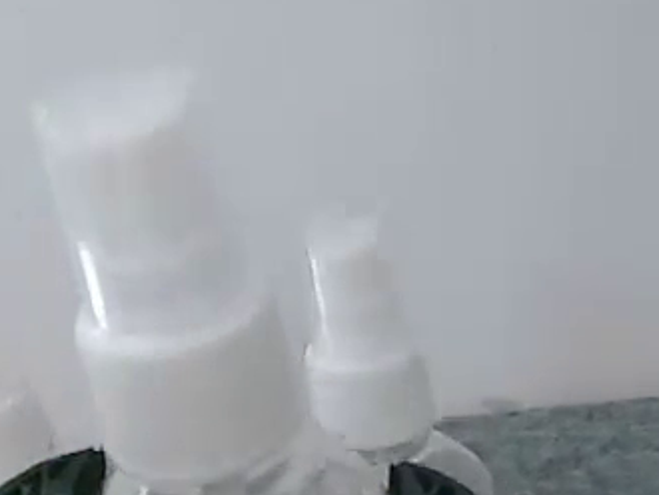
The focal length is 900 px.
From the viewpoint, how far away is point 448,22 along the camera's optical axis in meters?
0.28

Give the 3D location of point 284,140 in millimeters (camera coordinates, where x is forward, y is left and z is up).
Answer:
(302, 15, 36)

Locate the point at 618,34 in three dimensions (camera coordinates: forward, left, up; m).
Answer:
(0.280, -0.083, 0.061)

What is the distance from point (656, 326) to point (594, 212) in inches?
1.85

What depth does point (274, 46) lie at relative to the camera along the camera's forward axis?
0.955 feet

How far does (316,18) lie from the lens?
28.8 cm

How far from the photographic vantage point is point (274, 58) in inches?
11.51

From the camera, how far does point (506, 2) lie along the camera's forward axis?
28.1 cm

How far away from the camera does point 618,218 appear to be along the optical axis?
0.991ft

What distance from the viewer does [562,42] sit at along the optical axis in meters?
0.28

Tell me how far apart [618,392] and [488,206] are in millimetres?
85

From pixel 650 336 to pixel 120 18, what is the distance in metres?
0.21

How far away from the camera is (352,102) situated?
295 mm

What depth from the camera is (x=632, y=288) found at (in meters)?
0.31

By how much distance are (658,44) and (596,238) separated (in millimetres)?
62

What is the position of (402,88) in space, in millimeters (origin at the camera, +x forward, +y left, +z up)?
(292, -22, 50)
